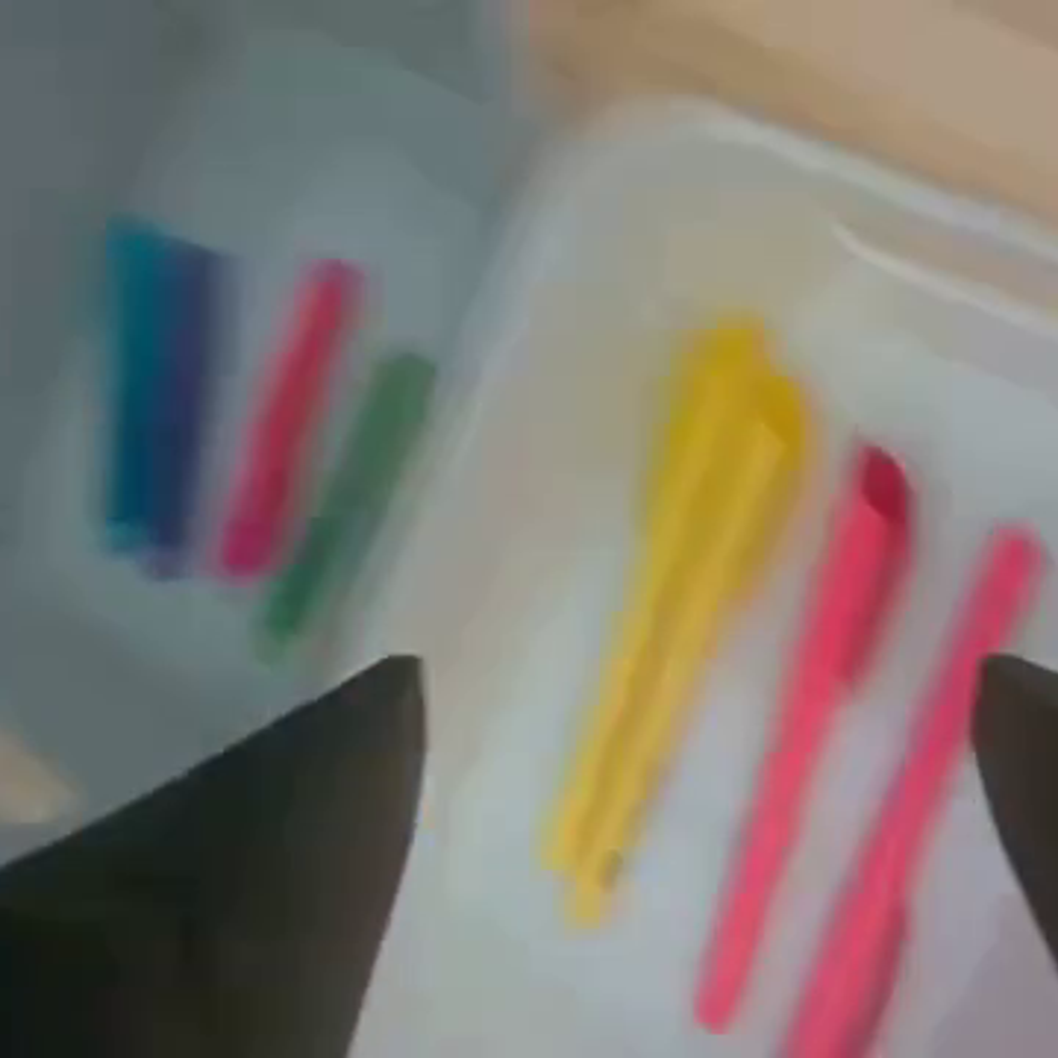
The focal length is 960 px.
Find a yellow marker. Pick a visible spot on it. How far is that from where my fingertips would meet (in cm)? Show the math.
Where the fingertips would meet: pixel (707, 700), depth ≈ 10.9 cm
Yellow marker: pixel (750, 486), depth ≈ 21.5 cm
Forward = object depth − fingertip depth = 21.5 − 10.9 = 10.6 cm
Right of the fingertips ≈ 2.0 cm
Down from the fingertips ≈ -3.0 cm
Straight-line distance = √(forward² + right² + down²) = √(10.6² + 2.0² + (-3.0)²) = 11.2 cm
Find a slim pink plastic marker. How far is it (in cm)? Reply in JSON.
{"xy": [862, 568], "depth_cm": 21.3}
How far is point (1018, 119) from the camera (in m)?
0.20
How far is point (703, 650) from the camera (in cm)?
22.4
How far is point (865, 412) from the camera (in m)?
0.21
